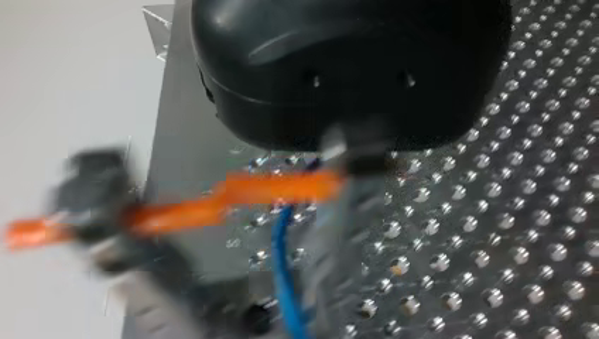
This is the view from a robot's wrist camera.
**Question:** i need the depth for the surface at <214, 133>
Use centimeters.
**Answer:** 26.4 centimeters

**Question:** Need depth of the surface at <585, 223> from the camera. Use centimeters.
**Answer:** 22.7 centimeters

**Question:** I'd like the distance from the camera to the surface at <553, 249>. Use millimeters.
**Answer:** 218 millimeters

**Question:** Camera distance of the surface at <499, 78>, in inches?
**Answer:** 11.5 inches

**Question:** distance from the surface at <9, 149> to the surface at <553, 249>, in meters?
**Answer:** 0.343 meters

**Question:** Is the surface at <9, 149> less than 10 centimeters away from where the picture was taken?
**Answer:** no

